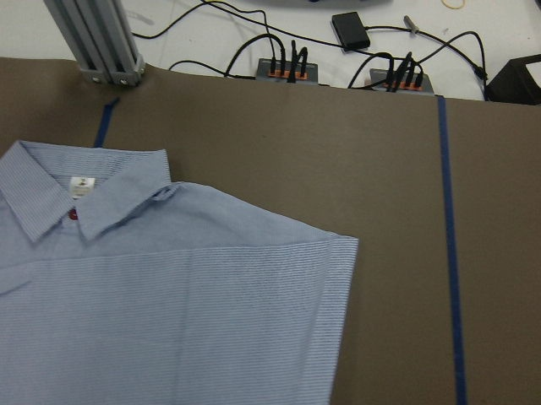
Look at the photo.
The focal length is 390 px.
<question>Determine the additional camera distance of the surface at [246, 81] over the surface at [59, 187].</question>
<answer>Approximately 6.4 centimetres</answer>
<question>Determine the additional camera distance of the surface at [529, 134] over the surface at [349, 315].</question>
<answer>Approximately 9.0 centimetres</answer>
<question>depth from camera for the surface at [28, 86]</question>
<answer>Approximately 46.6 centimetres</answer>
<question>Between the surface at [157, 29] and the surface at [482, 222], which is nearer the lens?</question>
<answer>The surface at [482, 222]</answer>
